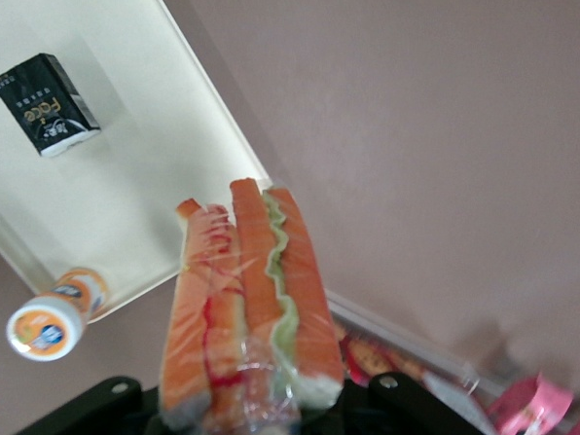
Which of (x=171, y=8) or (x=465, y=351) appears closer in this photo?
(x=171, y=8)

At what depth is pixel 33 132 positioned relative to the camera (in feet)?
1.047

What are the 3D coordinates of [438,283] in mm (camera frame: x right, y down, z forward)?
(173, 77, 437)

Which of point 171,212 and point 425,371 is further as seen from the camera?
point 425,371

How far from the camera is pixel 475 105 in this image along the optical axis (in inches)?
15.31

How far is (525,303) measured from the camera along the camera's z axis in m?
0.455

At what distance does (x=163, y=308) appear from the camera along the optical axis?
412mm

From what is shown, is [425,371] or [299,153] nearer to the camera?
[299,153]

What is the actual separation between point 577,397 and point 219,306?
608 mm

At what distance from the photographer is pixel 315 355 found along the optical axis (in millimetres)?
87

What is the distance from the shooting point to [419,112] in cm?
38.5

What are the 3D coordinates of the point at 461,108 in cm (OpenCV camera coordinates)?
(17.9, -11.4, 38.8)

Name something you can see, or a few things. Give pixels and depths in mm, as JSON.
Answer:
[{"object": "tray", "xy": [138, 207], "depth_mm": 379}, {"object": "small black box", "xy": [47, 103], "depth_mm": 314}, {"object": "wrapped sandwich", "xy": [250, 308], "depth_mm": 94}]

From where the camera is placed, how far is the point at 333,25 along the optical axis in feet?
1.167

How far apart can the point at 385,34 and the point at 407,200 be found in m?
0.170

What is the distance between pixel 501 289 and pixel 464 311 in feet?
0.168

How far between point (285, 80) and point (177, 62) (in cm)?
10.3

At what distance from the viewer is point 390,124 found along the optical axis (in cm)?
38.6
